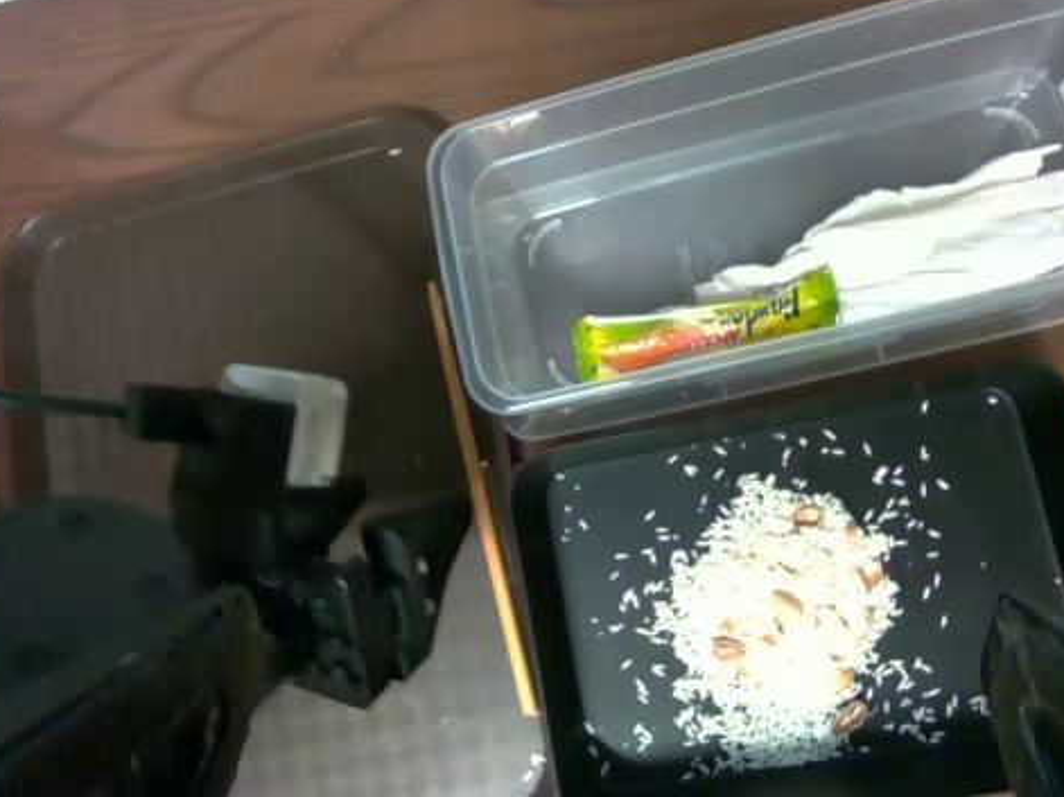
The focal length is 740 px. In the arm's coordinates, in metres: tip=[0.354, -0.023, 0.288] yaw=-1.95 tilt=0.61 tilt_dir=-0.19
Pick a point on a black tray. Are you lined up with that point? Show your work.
Black tray: at (1017, 515)
Going straight down, the gripper lands at: (690, 547)
Offset right in the picture ≈ 0.163 m
Offset up in the picture ≈ 0.016 m
Picture right, in the arm's axes = (cos(yaw), sin(yaw)) = (cos(-1.95), sin(-1.95)) = (-0.370, -0.929)
Picture up, in the arm's axes = (-sin(yaw), cos(yaw)) = (0.929, -0.370)
Move = offset right * picture right + offset up * picture up = 0.163 * (-0.370, -0.929) + 0.016 * (0.929, -0.370) = (-0.045, -0.157) m
New position = tip + move = (0.354, -0.023) + (-0.045, -0.157) = (0.309, -0.180) m
Length of the move = sqrt((-0.045)^2 + (-0.157)^2) = 0.163 m
Lined up (within 0.02 m)? 0.163 >= 0.02, so no
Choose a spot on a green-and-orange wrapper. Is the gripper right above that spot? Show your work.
Green-and-orange wrapper: at (622, 344)
Going straight down, the gripper lands at: (690, 547)
Offset right in the picture ≈ -0.032 m
Offset up in the picture ≈ 0.101 m
Picture right, in the arm's axes = (cos(yaw), sin(yaw)) = (cos(-1.95), sin(-1.95)) = (-0.370, -0.929)
Picture up, in the arm's axes = (-sin(yaw), cos(yaw)) = (0.929, -0.370)
Move = offset right * picture right + offset up * picture up = -0.032 * (-0.370, -0.929) + 0.101 * (0.929, -0.370) = (0.106, -0.008) m
New position = tip + move = (0.354, -0.023) + (0.106, -0.008) = (0.460, -0.031) m
Length of the move = sqrt(0.106^2 + (-0.008)^2) = 0.106 m
Lined up (within 0.02 m)? 0.106 >= 0.02, so no
